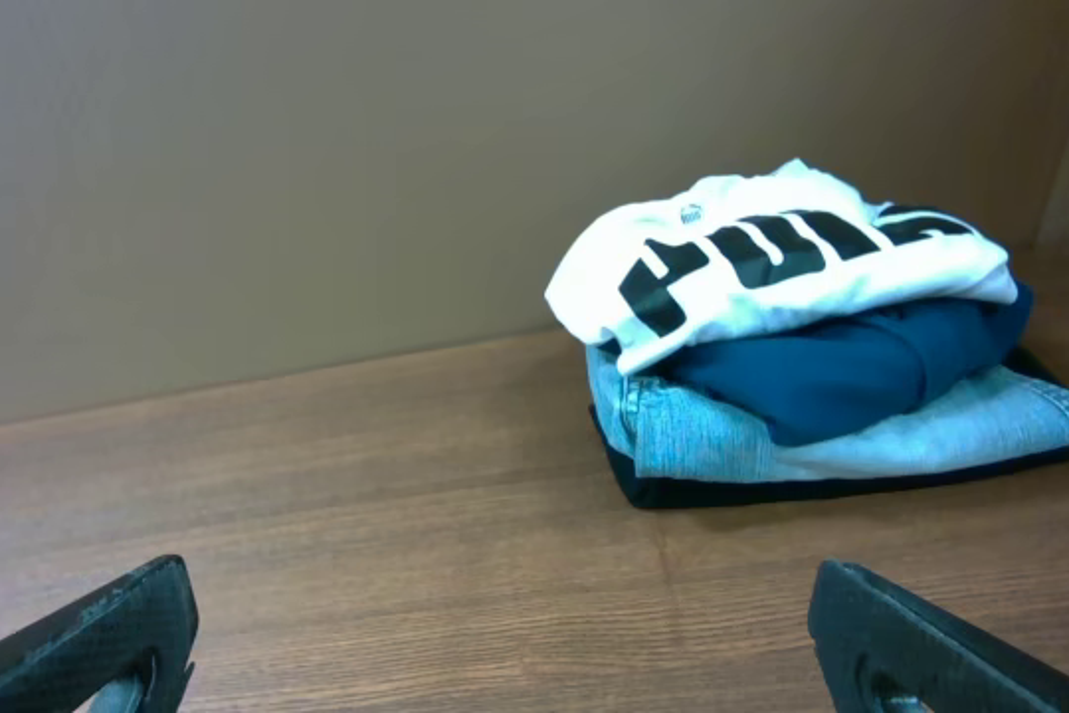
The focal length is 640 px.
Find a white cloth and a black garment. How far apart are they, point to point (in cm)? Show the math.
White cloth: pixel (749, 268), depth ≈ 34.1 cm
Black garment: pixel (656, 494), depth ≈ 37.0 cm
Difference in the image plane ≈ 13.3 cm
Depth difference = 37.0 − 34.1 = 2.9 cm
Total distance = √(difference in the image plane² + depth difference²) = √(13.3² + 2.9²) = 13.6 cm
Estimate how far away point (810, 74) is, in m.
0.529
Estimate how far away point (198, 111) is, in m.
0.522
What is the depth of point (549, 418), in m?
0.486
